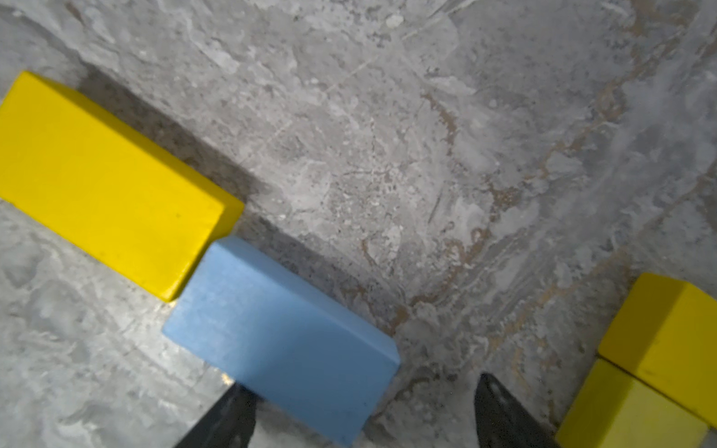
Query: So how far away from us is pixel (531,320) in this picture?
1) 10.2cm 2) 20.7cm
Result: 1
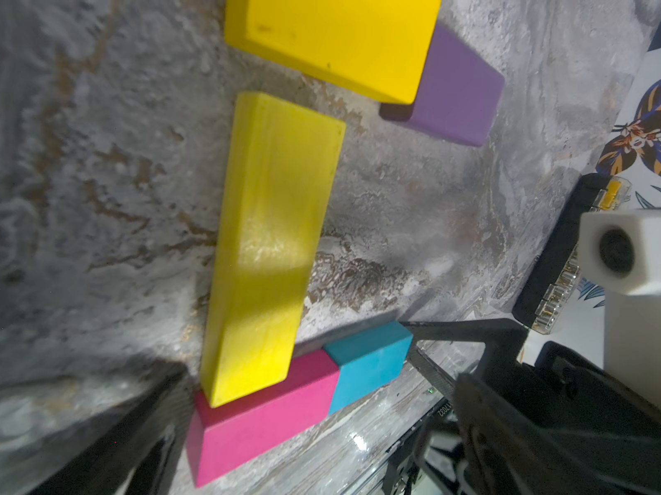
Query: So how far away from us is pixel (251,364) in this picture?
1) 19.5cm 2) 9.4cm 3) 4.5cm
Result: 2
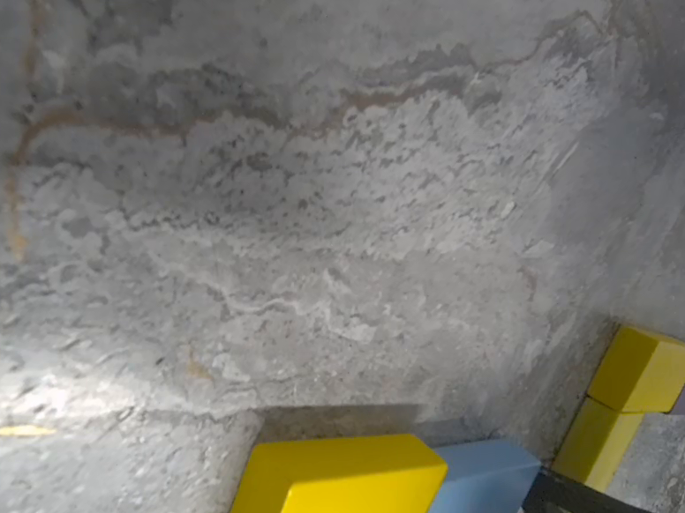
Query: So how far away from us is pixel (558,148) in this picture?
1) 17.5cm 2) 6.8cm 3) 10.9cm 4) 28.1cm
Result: 1
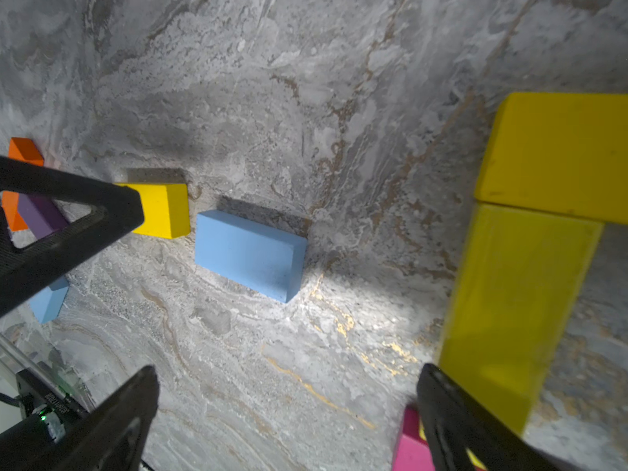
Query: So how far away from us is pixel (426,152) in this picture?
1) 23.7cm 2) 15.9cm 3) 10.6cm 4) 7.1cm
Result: 3
